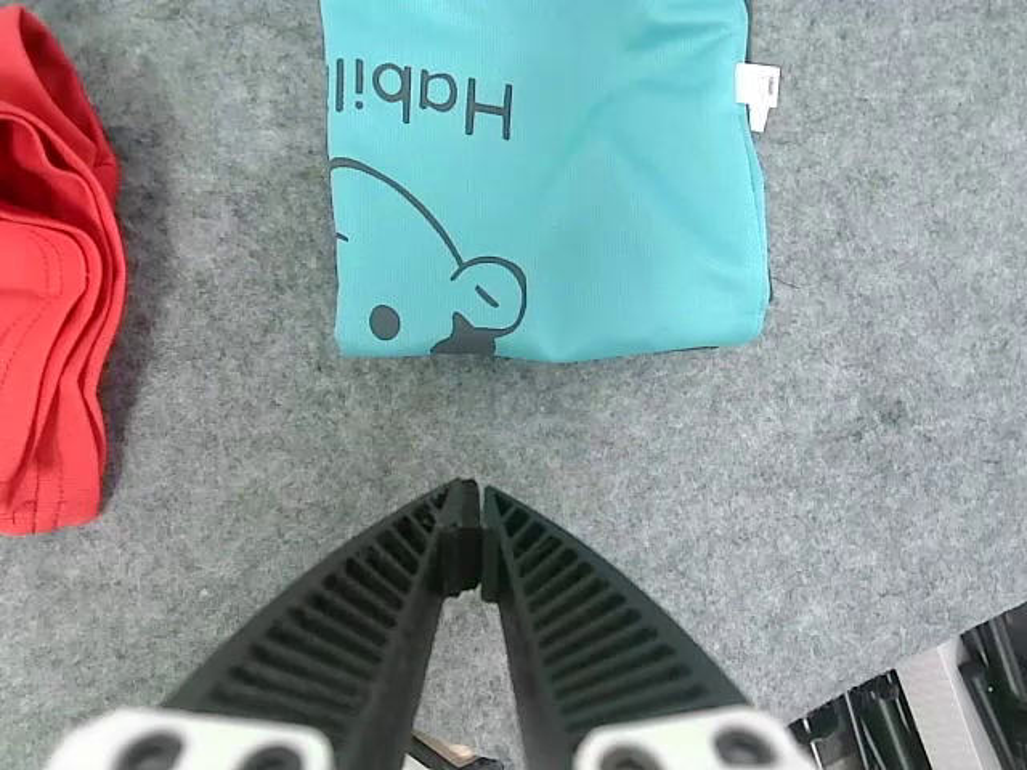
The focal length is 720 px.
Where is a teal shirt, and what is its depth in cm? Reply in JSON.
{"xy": [538, 178], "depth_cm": 25.0}
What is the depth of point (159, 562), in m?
0.251
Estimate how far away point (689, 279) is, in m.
0.241
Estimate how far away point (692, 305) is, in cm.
24.3
